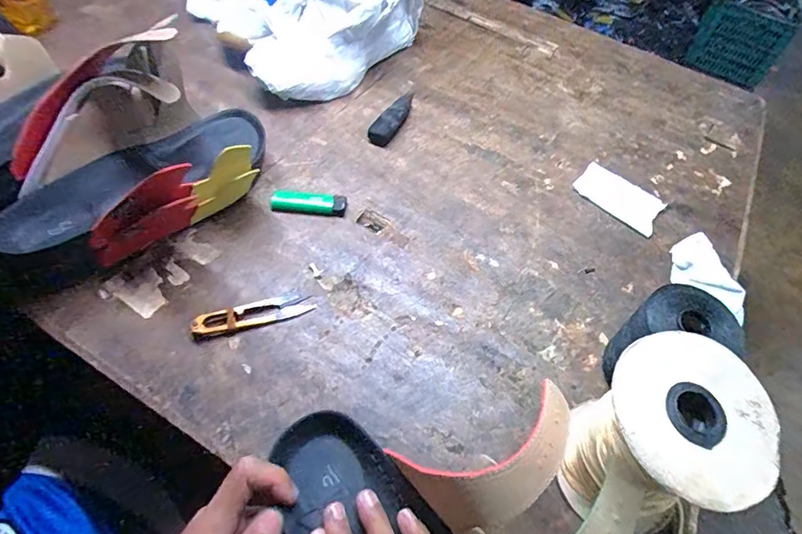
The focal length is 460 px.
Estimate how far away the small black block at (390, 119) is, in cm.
61.5
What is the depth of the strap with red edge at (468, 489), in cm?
32.2
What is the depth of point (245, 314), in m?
0.418
